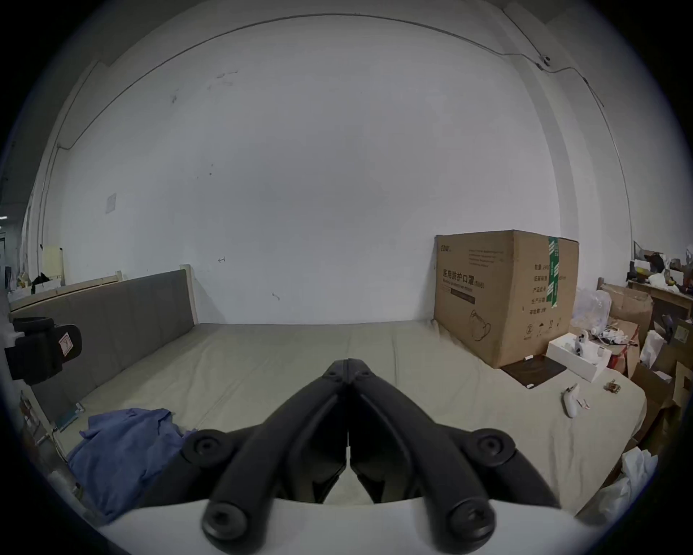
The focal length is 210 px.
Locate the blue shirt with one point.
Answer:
(123, 454)

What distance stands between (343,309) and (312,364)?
1.516 feet

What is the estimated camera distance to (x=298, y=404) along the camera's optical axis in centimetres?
7.0

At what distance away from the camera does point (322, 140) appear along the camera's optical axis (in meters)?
0.983

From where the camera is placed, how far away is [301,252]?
107.7 centimetres

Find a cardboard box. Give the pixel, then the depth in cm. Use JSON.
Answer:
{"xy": [506, 297], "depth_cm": 55.1}

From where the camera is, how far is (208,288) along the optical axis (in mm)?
1078

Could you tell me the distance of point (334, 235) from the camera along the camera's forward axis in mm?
1073

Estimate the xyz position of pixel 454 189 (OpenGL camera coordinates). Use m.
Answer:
(0.650, 0.535, -1.055)

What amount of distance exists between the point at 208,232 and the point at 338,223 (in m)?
0.782

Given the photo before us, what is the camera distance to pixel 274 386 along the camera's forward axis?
0.562 metres

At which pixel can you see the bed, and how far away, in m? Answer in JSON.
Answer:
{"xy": [412, 375], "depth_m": 0.610}

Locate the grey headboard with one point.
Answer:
[123,320]

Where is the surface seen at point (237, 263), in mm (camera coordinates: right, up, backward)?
(-623, 82, -1067)

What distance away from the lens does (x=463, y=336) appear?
818 millimetres

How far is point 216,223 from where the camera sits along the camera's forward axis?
1024 millimetres

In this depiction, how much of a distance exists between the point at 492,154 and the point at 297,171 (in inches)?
51.66

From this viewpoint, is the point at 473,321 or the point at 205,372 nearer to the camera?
the point at 205,372

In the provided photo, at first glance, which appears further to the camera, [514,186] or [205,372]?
[514,186]

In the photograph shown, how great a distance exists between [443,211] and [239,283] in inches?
49.46

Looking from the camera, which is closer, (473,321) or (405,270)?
(473,321)
